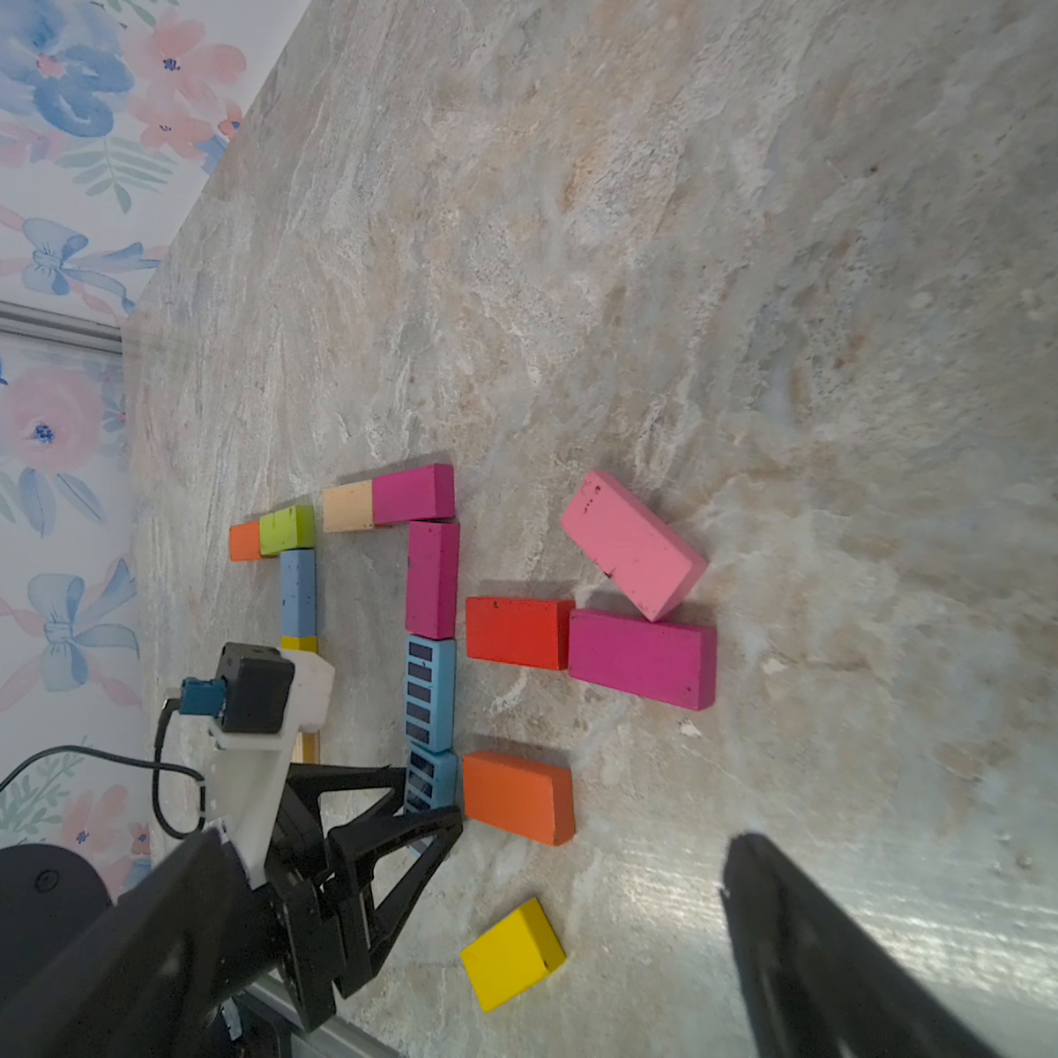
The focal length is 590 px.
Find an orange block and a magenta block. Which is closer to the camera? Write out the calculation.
Orange block: at (519, 799), depth ~ 28.8 cm
Magenta block: at (631, 655), depth ~ 24.7 cm
Comparison: 24.7 < 28.8
Closer to the camera: magenta block
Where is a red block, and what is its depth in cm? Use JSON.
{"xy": [514, 629], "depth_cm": 29.1}
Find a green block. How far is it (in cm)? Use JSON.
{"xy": [285, 526], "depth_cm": 45.7}
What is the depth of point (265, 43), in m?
0.520
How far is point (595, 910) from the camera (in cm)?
27.5
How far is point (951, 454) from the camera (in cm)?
18.6
